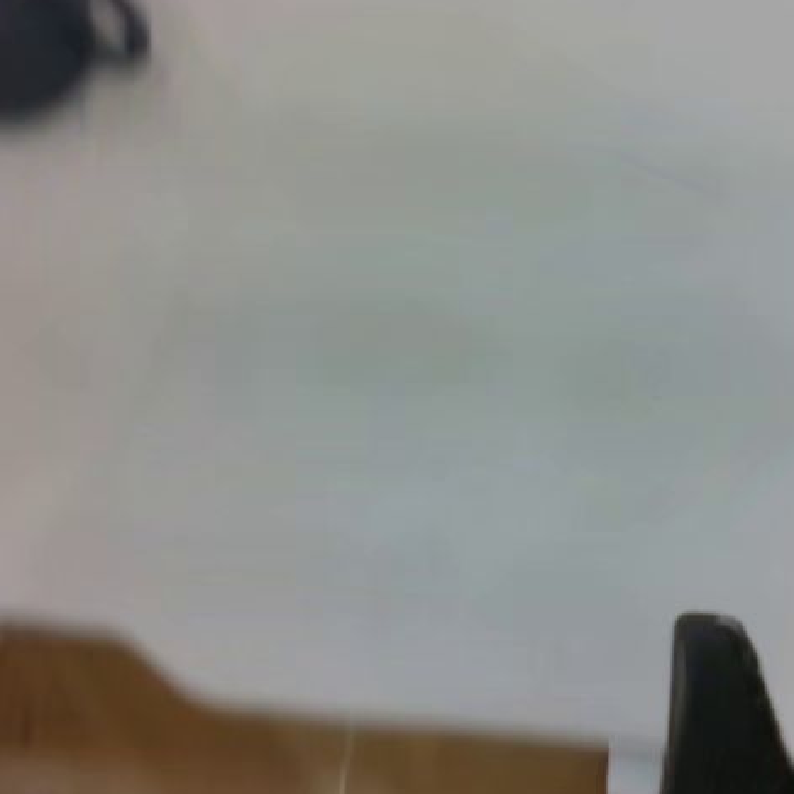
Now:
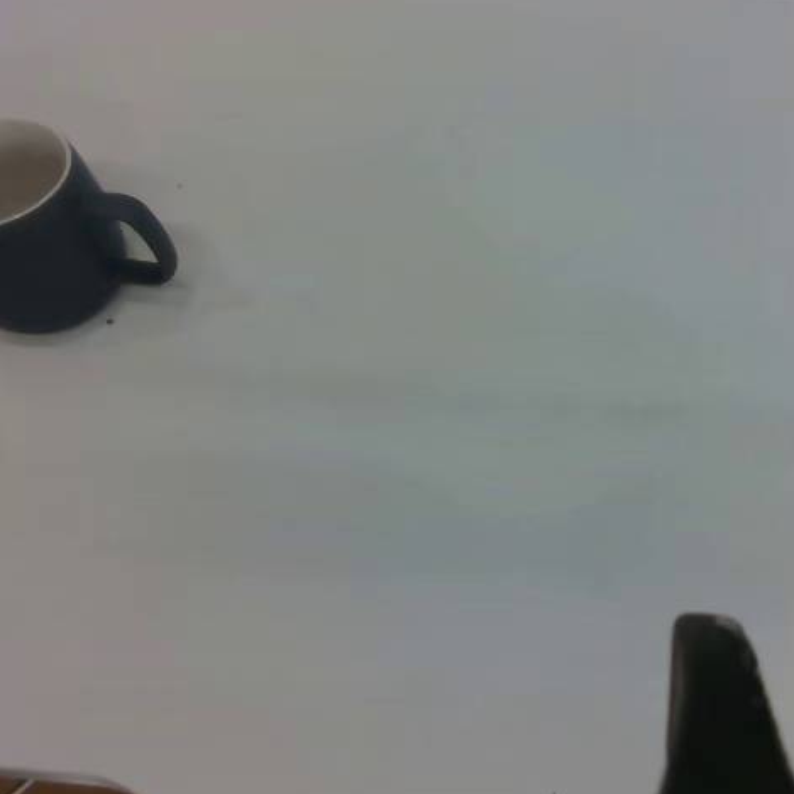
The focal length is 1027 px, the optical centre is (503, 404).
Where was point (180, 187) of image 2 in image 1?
out of view
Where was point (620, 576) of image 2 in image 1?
[630, 417]
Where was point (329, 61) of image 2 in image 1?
out of view
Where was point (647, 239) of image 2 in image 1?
[675, 38]
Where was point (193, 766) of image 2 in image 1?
[191, 600]
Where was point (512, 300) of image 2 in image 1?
[522, 108]
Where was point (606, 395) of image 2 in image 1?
[623, 219]
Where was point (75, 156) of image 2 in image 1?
out of view
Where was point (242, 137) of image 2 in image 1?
out of view
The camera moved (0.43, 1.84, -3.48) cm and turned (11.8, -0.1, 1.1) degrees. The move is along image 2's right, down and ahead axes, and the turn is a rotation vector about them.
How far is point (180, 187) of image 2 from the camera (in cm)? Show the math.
Same point in image 1: out of view, so can't triangulate
Estimated depth ≈ 64.2 cm
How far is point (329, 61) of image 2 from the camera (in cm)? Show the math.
Same point in image 1: out of view, so can't triangulate
Estimated depth ≈ 70.4 cm
